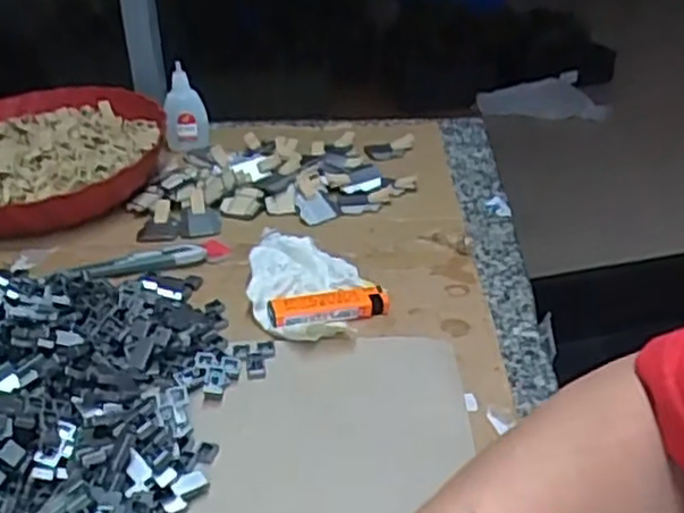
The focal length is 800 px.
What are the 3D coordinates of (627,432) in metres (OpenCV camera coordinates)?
(0.120, 0.074, 0.346)

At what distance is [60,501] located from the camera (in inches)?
15.08

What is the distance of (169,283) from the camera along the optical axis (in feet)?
1.890

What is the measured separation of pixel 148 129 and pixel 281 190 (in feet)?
0.529

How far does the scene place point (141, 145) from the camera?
2.402 feet

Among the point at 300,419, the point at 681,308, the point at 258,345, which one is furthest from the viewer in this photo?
the point at 681,308

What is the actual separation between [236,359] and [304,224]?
20.9 cm

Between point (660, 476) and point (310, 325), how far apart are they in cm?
23.8

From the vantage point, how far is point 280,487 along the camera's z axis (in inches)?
16.83

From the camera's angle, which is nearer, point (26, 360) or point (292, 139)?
point (26, 360)

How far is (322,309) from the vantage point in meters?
0.536

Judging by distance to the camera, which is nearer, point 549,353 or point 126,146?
point 549,353

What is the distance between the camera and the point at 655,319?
3.097 feet

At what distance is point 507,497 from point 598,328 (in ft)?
2.143

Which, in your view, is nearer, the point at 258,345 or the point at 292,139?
the point at 258,345

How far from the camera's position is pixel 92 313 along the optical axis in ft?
1.683

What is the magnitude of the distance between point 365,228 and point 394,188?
0.060 m

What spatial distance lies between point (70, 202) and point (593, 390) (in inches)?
17.39

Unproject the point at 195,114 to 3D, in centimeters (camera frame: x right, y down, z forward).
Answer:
(-14.6, -14.2, 79.5)

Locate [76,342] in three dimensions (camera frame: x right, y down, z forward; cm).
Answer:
(-16.8, 5.4, 50.1)

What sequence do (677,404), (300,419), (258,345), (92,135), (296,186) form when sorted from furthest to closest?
1. (92,135)
2. (296,186)
3. (258,345)
4. (300,419)
5. (677,404)

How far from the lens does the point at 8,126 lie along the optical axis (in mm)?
793

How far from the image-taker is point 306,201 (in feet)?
2.275
